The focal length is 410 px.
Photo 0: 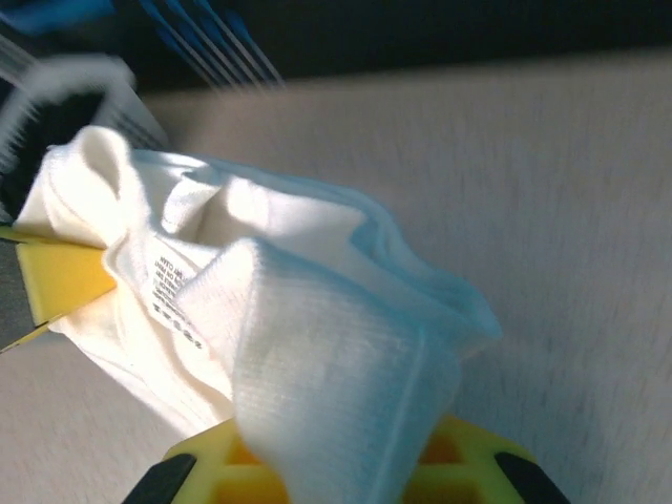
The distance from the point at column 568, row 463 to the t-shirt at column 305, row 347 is 0.242 m.
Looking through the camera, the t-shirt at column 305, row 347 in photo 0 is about 0.064 m away.
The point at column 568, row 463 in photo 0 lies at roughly 0.233 m from the camera.
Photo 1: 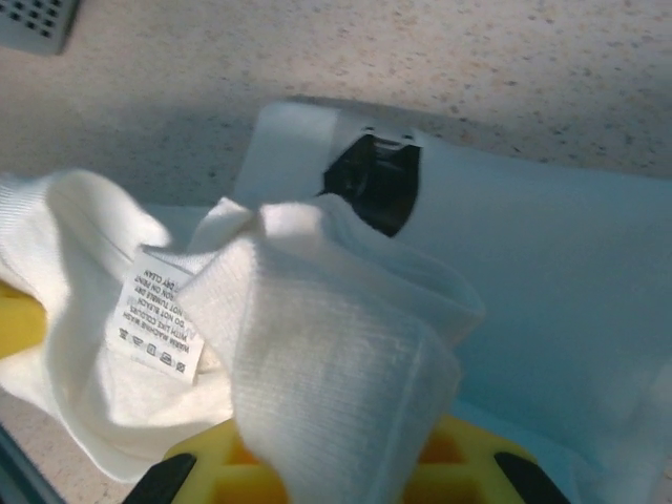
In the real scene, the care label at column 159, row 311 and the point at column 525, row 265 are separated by 0.148 m, point to point.
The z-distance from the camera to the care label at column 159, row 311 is 0.137 m.
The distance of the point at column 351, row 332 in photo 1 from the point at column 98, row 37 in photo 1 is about 0.455 m.
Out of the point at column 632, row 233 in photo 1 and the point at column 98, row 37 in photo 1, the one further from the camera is the point at column 98, row 37 in photo 1.
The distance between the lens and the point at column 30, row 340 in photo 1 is 0.153 m.
